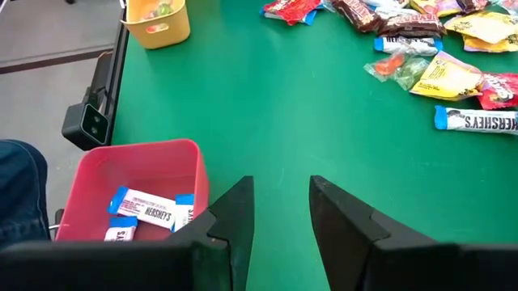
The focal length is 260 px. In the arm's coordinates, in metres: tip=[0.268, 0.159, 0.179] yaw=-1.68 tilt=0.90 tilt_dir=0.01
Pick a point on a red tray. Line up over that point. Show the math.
Red tray: at (133, 165)
Spot straight below the gripper: (295, 253)
Error right in the picture ≈ -0.174 m
Error up in the picture ≈ 0.090 m
Picture right, in the arm's axes = (cos(yaw), sin(yaw)) = (cos(-1.68), sin(-1.68)) = (-0.109, -0.994)
Picture up, in the arm's axes = (-sin(yaw), cos(yaw)) = (0.994, -0.109)
Move = error right · picture right + error up · picture up = -0.174 · (-0.109, -0.994) + 0.090 · (0.994, -0.109) = (0.108, 0.163) m
New position = tip + move = (0.268, 0.159) + (0.108, 0.163) = (0.376, 0.322) m
Distance to move = √(0.108² + 0.163²) = 0.196 m
Already lined up (within 0.02 m)? 0.196 ≥ 0.02, so no
